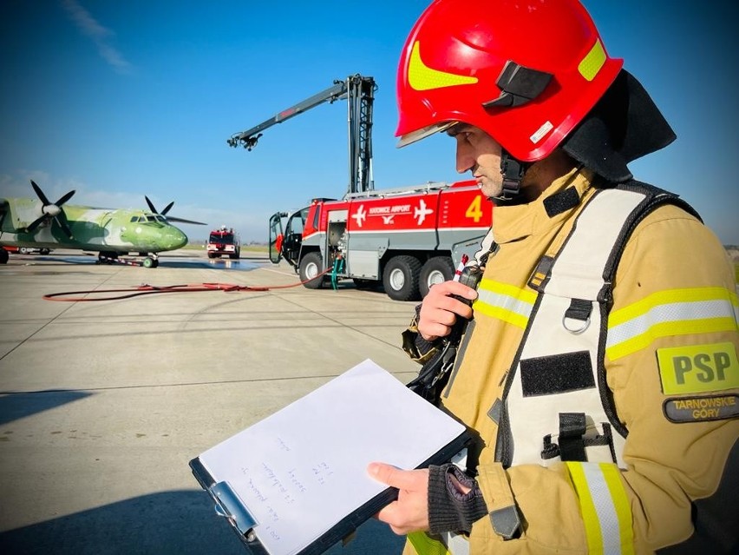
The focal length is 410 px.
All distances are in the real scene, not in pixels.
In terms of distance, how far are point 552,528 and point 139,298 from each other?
1007 centimetres

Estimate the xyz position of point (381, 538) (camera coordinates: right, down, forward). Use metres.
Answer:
(0.06, 1.34, 2.10)

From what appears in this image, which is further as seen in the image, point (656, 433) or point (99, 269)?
point (99, 269)

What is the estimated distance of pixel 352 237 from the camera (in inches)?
440

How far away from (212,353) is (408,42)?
458 centimetres

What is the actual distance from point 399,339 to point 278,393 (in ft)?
8.77

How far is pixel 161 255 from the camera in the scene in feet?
141

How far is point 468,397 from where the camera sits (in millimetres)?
1081

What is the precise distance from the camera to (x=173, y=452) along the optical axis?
2.73 metres

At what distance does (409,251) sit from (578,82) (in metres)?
9.07

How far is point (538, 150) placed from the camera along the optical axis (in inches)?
42.5

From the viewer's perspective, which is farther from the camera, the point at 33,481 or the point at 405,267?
the point at 405,267

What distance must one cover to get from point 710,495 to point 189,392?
3870 mm

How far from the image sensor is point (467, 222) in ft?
27.9

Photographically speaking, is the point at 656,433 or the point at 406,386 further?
the point at 406,386

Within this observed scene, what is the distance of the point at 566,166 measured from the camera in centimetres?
115

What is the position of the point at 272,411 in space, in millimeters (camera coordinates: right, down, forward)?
(-802, 1107, 3387)

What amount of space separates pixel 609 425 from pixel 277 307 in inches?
318

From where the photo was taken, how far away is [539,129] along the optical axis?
3.58 feet

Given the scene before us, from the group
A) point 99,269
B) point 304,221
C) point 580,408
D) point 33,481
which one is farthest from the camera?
point 99,269

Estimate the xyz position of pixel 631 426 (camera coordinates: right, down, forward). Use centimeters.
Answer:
(49, 28, 77)

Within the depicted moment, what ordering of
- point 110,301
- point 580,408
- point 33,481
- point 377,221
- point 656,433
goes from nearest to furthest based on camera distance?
point 656,433 → point 580,408 → point 33,481 → point 110,301 → point 377,221

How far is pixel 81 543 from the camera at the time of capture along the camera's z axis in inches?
75.1
